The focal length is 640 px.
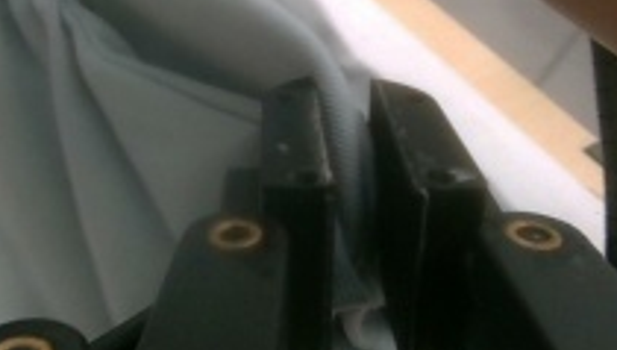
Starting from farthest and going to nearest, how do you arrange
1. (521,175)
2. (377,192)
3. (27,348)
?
(521,175) → (377,192) → (27,348)

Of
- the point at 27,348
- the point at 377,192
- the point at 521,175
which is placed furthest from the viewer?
the point at 521,175

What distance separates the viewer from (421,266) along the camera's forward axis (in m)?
0.080

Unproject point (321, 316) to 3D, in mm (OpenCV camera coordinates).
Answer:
(2, 17, 80)

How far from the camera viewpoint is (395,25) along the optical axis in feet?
1.550

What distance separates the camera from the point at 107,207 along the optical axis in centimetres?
13.5

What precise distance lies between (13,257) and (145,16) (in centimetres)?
12.7

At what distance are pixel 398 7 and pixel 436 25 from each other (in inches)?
1.50

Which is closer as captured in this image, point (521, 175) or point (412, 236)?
point (412, 236)

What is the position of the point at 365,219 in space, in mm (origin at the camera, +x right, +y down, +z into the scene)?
(8, 6, 94)

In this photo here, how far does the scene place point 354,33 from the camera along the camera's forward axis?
0.435 metres

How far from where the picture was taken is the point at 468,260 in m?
0.079

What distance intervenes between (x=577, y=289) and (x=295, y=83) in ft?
0.177

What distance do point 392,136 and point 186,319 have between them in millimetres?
41

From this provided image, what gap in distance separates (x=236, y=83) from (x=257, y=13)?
16 mm

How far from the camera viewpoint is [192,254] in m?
0.070

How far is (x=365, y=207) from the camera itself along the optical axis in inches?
3.72

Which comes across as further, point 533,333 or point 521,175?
point 521,175

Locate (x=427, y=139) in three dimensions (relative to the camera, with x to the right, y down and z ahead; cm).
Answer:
(1.6, -0.5, 8.7)

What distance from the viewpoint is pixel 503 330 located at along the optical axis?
69 mm

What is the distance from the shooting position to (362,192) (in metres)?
0.095

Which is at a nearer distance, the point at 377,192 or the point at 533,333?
the point at 533,333

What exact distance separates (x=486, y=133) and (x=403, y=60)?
2.94 inches
